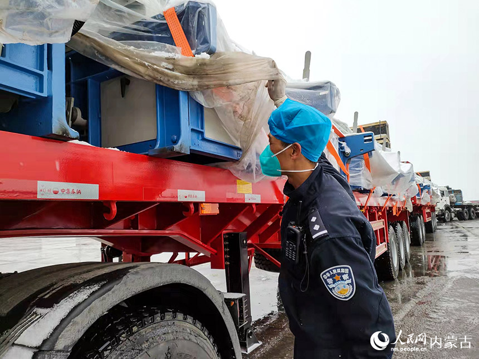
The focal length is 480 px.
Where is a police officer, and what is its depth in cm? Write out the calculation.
Pixel: (324, 243)
Edges: (282, 80), (351, 357)
Size in pixels = √((351 − 282)² + (357 − 80)²) = 285 px
Real size ≈ 118.2 cm
Depth = focal length × real size ÷ size in pixels = 480 × 118.2 ÷ 285 = 199.1 cm
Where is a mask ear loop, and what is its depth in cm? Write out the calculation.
Pixel: (300, 170)
Edges: (280, 171), (316, 168)
Size in pixels = √((316 − 280)² + (171 − 168)²) = 36 px
Real size ≈ 16.0 cm
Depth = focal length × real size ÷ size in pixels = 480 × 16.0 ÷ 36 = 213.3 cm
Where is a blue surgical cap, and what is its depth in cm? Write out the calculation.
Pixel: (301, 127)
Edges: (274, 109), (326, 144)
Size in pixels = √((326 − 274)² + (144 − 109)²) = 63 px
Real size ≈ 26.9 cm
Depth = focal length × real size ÷ size in pixels = 480 × 26.9 ÷ 63 = 205.0 cm
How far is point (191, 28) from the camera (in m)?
2.41
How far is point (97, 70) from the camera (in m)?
2.55
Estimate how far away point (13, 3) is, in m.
1.54
